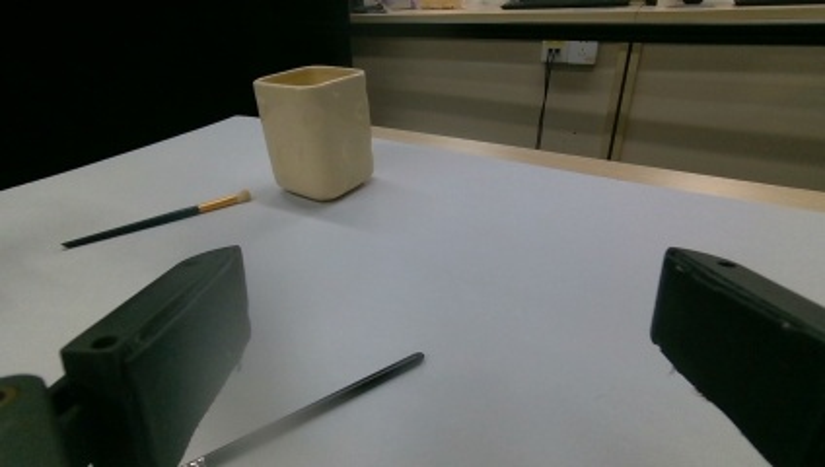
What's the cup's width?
~9.6 cm

